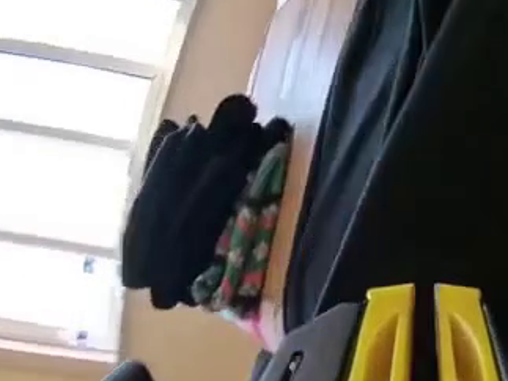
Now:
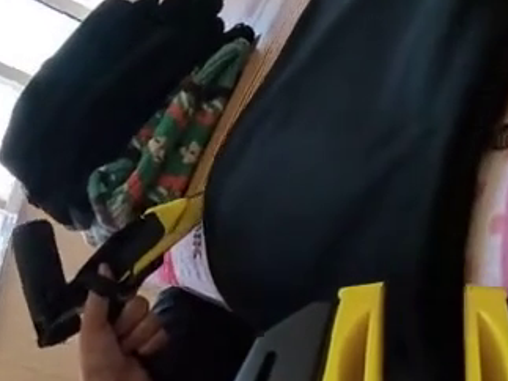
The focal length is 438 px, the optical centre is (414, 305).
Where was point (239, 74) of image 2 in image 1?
[285, 174]
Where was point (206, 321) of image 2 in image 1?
out of view
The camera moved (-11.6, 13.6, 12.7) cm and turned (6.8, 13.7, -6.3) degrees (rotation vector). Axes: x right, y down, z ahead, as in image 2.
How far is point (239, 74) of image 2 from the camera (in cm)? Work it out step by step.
Same point in image 1: (285, 174)
Lens distortion: too large to triangulate
Depth ≈ 48.9 cm
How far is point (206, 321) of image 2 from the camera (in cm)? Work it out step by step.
Same point in image 1: out of view, so can't triangulate
Depth ≈ 41.6 cm
